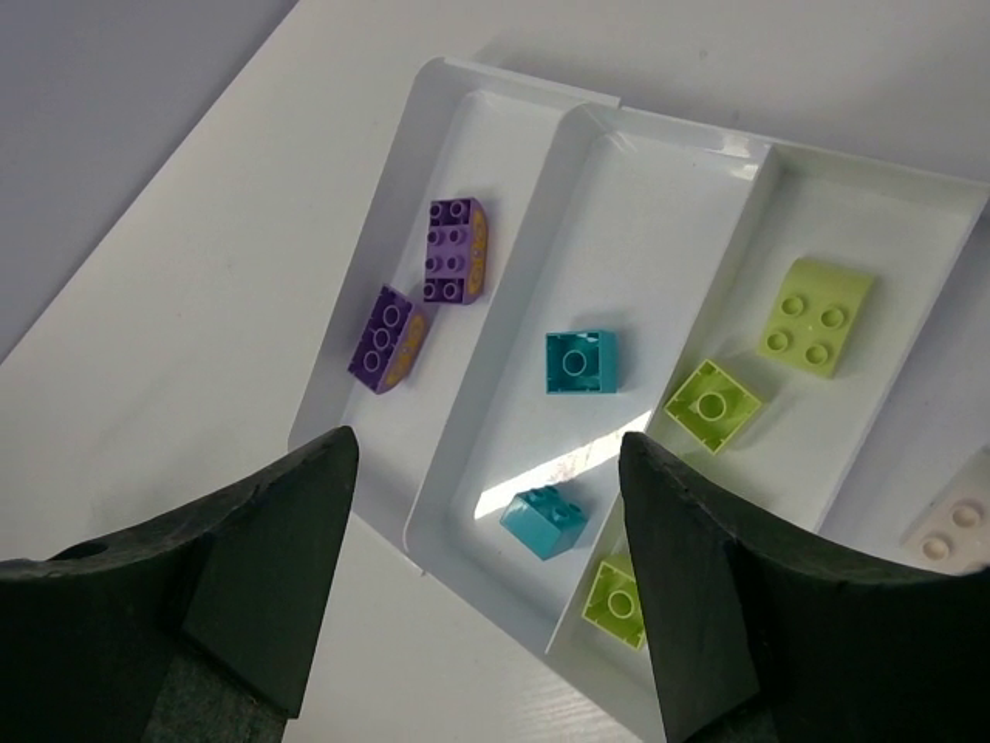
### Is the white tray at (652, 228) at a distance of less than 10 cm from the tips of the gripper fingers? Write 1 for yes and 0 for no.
0

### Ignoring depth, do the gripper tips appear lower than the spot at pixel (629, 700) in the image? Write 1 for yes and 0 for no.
0

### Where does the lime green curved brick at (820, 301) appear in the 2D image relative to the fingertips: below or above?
above

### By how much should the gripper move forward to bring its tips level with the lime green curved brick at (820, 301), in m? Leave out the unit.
0.102

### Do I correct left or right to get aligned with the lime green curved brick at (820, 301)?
right

